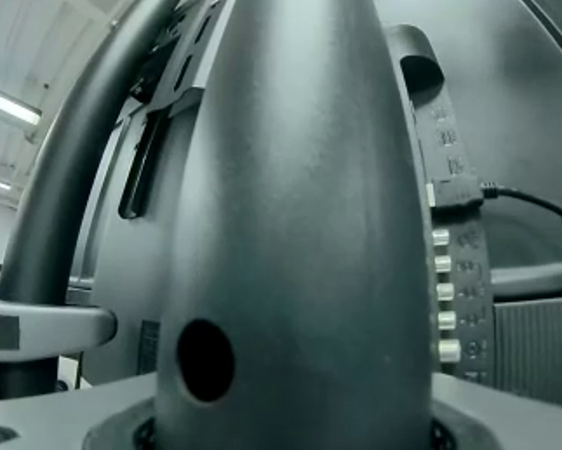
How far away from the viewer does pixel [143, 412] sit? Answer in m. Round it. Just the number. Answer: 0.06
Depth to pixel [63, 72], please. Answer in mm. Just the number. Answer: 1629
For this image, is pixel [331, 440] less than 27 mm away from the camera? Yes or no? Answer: no
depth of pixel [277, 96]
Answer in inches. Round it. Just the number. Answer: 3
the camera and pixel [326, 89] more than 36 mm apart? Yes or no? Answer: yes
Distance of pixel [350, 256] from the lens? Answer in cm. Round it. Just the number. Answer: 6
